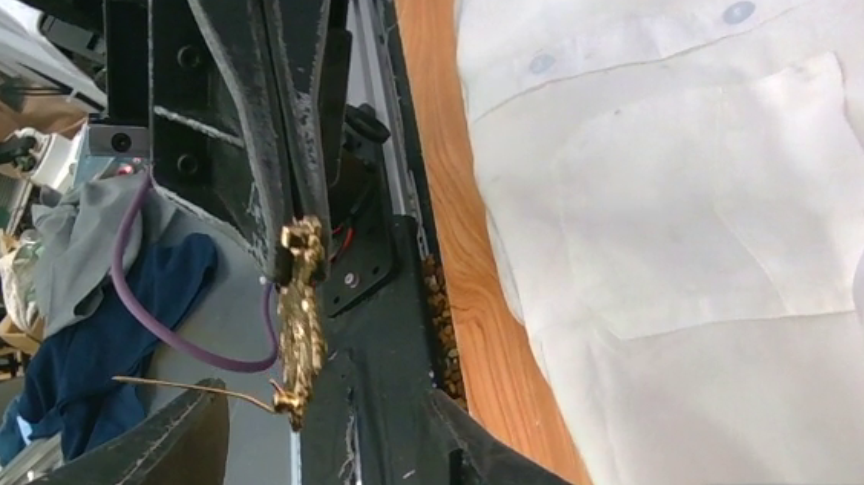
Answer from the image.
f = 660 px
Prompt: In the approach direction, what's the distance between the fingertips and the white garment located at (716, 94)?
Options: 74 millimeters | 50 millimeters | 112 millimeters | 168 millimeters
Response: 168 millimeters

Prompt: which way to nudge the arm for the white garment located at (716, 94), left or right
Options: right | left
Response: right

